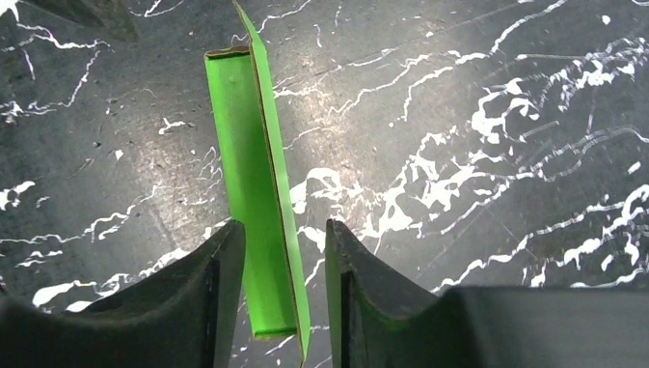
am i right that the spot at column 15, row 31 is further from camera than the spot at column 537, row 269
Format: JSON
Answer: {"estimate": false}
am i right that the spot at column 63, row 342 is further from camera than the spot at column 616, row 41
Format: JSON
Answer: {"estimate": false}
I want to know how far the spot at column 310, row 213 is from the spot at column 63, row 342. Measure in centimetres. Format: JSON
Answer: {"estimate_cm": 22.3}
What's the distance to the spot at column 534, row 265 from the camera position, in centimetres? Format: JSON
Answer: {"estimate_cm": 29.8}
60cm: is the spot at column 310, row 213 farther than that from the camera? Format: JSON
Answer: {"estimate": false}
